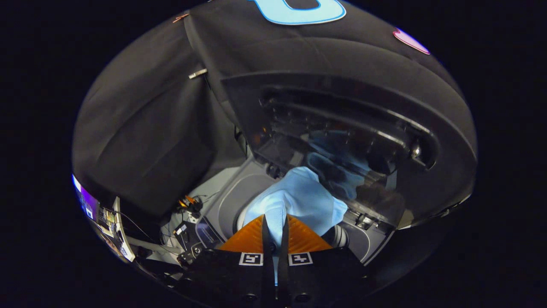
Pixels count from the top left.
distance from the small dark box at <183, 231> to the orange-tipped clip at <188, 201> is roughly 0.52 metres
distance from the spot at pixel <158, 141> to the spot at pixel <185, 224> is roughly 0.67 metres
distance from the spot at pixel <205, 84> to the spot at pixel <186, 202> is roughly 1.26 metres
